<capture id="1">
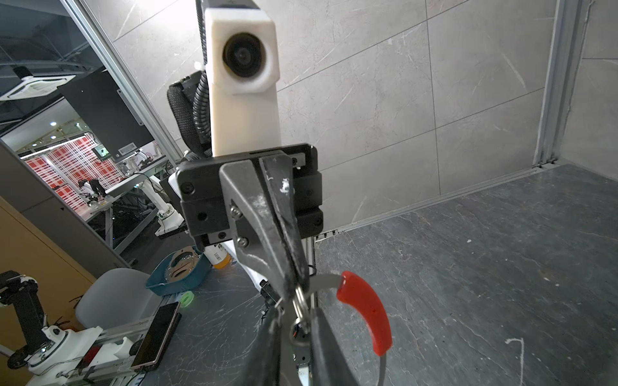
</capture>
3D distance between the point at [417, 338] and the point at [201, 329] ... 0.541 m.
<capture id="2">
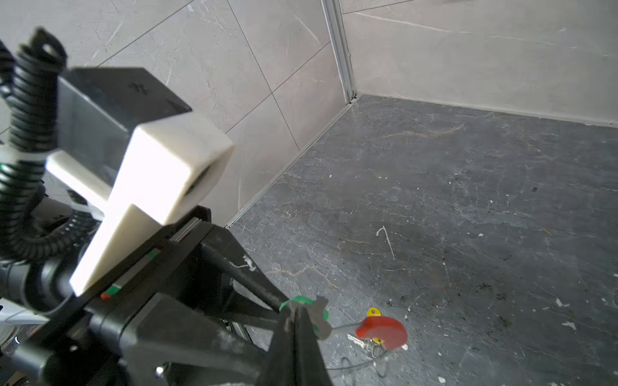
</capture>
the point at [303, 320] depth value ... 0.081 m.
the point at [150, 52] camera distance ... 0.463 m.
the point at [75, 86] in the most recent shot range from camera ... 0.072 m.
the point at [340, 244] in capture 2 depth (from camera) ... 0.464 m.
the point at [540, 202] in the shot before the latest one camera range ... 0.510 m.
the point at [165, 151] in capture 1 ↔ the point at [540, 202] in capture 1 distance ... 0.989 m.
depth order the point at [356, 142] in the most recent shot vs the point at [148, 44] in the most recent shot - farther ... The point at [356, 142] in the most recent shot.
